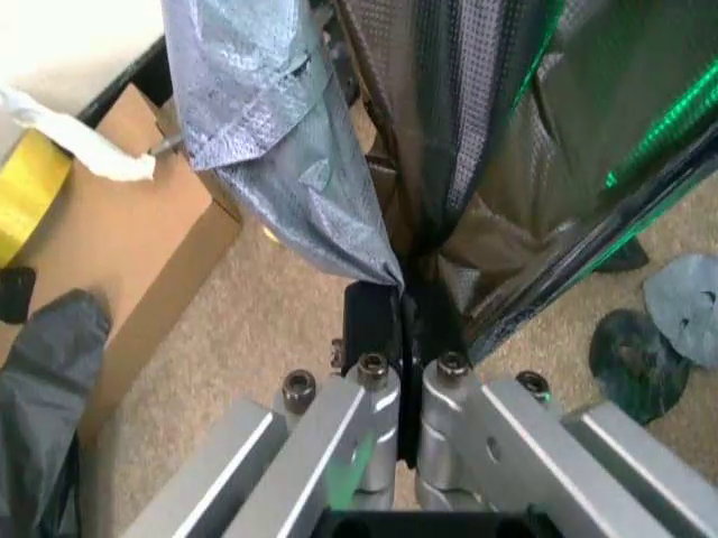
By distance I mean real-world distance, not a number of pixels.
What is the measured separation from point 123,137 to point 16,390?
21.1 centimetres

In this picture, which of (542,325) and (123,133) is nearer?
(542,325)

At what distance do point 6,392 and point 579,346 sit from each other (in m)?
0.489

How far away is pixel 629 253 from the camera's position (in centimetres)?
29.2

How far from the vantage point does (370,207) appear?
0.114m

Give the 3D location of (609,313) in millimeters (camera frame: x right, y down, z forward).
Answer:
(199, 24, 286)

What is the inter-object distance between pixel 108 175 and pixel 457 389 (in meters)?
0.375

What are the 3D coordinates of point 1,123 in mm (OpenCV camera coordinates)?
(-401, -126, 401)

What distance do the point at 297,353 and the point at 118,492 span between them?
0.686ft

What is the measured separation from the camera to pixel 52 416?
0.322m

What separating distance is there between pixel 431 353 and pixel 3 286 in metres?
0.480

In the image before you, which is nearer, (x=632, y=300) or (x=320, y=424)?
(x=320, y=424)

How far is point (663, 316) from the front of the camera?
272mm

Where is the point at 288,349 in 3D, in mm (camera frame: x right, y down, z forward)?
(-67, 55, 350)

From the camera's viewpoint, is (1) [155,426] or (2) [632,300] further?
(1) [155,426]

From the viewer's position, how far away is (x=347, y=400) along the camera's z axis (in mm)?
77

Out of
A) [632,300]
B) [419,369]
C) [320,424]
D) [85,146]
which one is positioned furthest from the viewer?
[85,146]

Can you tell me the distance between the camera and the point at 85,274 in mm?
364

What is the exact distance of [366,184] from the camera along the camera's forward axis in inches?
4.48

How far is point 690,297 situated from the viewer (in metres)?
0.268

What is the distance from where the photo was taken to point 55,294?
14.47 inches

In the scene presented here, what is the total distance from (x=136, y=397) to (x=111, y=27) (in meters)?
0.305

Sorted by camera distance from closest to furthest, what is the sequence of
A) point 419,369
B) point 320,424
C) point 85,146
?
point 320,424 → point 419,369 → point 85,146
